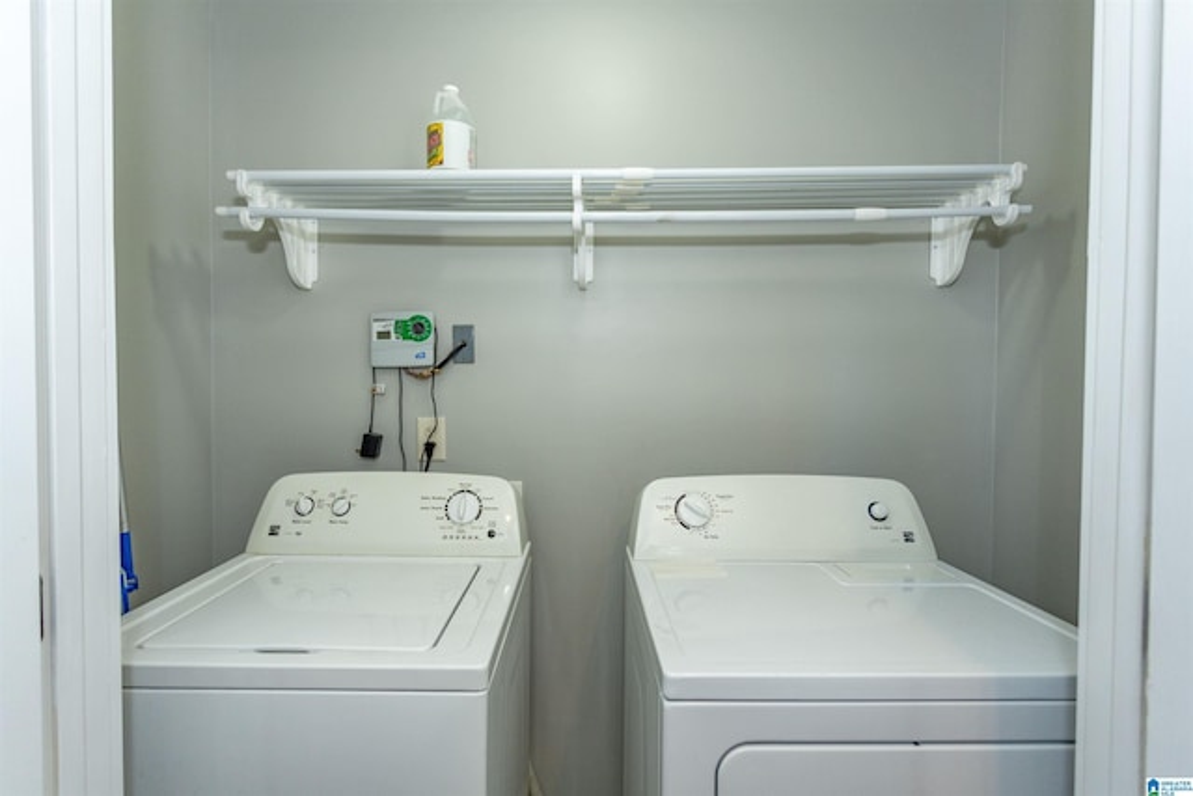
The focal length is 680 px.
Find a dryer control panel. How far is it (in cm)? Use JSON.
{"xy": [780, 521], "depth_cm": 156.4}
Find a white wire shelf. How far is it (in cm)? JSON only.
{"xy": [630, 202], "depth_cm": 164.7}
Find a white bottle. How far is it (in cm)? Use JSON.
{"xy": [452, 133], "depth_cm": 150.2}
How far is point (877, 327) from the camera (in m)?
1.771
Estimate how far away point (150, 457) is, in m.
1.575
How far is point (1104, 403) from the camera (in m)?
0.868
